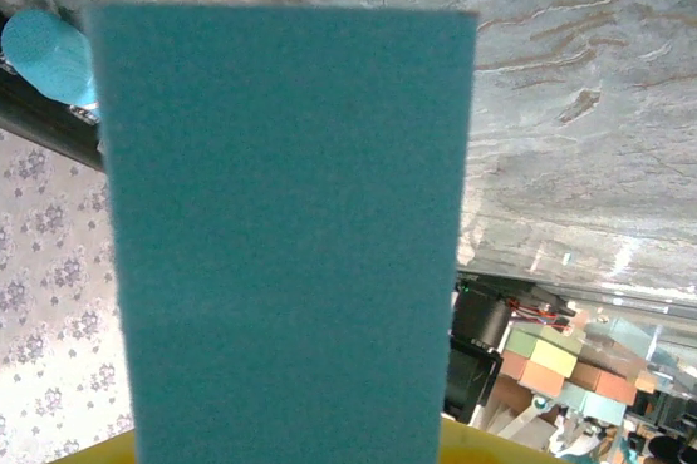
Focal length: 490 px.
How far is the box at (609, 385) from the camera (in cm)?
84.4
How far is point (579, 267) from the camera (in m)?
0.335
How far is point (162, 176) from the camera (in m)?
0.047
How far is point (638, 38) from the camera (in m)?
0.117
